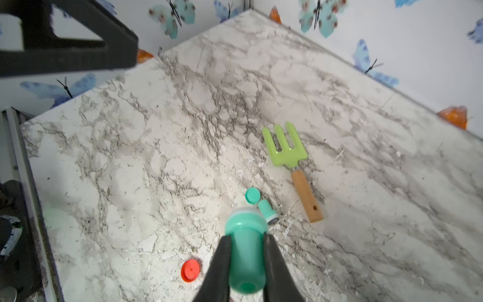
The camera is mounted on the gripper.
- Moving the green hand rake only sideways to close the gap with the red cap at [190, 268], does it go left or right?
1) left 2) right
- 1)
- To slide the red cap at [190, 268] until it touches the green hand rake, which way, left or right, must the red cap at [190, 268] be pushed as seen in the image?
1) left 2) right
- 2)
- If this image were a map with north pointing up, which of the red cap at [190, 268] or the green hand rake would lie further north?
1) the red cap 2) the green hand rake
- 2)
